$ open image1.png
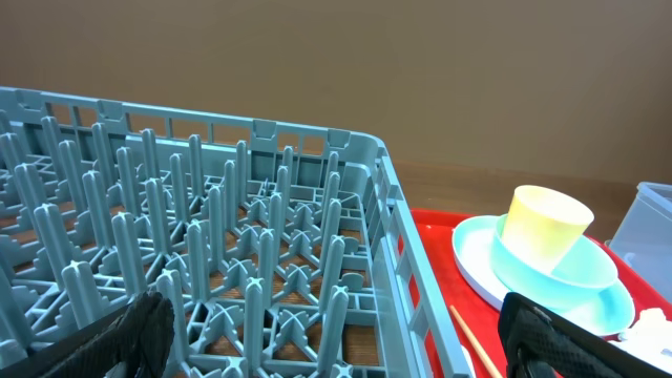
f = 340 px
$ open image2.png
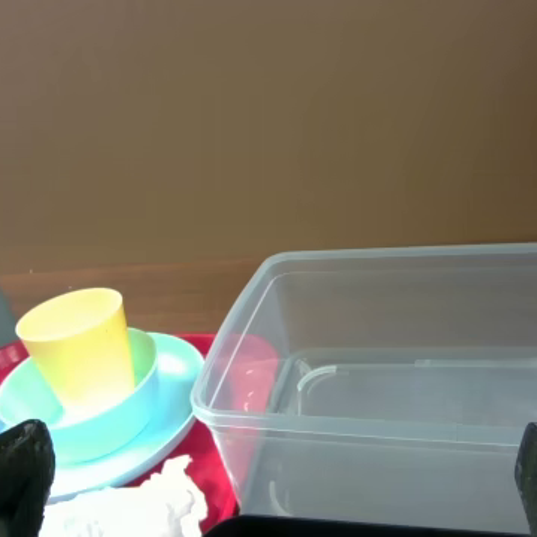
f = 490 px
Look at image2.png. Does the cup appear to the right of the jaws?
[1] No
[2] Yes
[1]
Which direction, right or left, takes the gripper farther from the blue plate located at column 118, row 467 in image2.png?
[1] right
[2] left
[1]
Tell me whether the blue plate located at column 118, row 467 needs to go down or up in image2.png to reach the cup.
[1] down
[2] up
[2]
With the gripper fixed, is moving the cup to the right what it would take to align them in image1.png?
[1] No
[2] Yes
[1]
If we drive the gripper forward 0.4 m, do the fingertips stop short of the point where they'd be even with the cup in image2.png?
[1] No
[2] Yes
[1]
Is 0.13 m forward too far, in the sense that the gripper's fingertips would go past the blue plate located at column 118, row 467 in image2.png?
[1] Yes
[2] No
[2]
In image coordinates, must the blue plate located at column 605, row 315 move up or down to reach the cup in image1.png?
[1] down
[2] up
[2]
